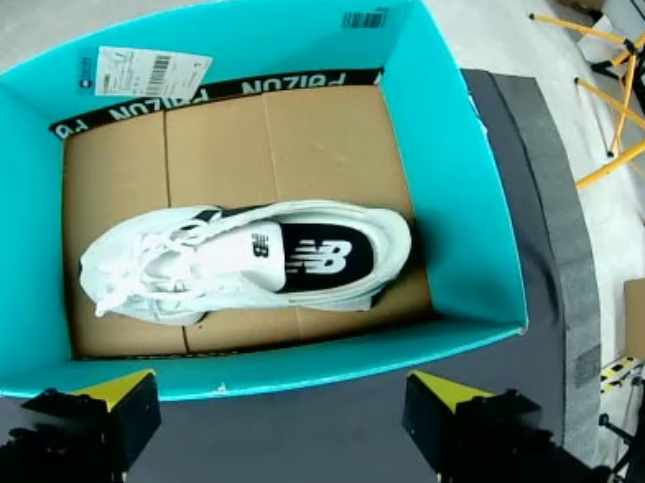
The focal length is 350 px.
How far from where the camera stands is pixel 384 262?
0.844 ft

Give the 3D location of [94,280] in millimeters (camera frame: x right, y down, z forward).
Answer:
(-199, 33, 255)

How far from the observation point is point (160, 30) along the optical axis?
0.740ft

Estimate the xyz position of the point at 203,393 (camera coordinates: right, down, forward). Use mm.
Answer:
(-64, 84, 168)

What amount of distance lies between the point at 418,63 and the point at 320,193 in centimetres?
16.5

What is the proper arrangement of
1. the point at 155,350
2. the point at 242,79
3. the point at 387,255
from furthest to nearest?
1. the point at 242,79
2. the point at 155,350
3. the point at 387,255

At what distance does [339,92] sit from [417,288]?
0.235 m

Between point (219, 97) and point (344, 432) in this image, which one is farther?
point (219, 97)

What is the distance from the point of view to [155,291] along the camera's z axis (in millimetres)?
236

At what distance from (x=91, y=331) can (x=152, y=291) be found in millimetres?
145

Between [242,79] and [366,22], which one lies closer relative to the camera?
[366,22]

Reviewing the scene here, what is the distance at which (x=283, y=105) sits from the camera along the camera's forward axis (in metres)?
0.367

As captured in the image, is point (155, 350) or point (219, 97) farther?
point (219, 97)

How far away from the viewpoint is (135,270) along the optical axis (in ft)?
0.767

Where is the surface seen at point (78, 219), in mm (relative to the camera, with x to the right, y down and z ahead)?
(-271, -27, 316)

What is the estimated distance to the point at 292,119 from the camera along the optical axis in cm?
36.5

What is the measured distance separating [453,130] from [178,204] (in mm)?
272

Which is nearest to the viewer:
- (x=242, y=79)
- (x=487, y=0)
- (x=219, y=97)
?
(x=242, y=79)

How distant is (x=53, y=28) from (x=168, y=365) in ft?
6.794

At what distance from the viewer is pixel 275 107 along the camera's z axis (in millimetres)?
365

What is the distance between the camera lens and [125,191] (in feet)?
1.080

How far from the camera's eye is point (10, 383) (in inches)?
6.53

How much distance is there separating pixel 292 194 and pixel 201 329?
0.164 m
